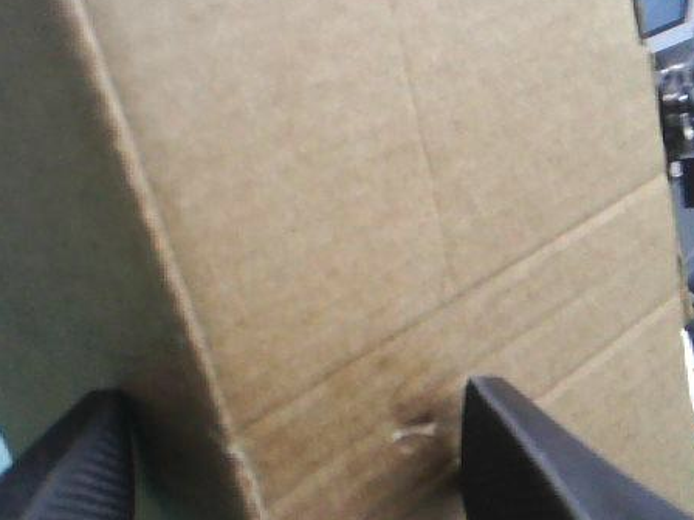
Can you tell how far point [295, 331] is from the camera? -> 4 inches.
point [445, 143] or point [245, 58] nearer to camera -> Point [245, 58].
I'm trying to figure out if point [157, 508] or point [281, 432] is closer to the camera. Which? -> Point [281, 432].
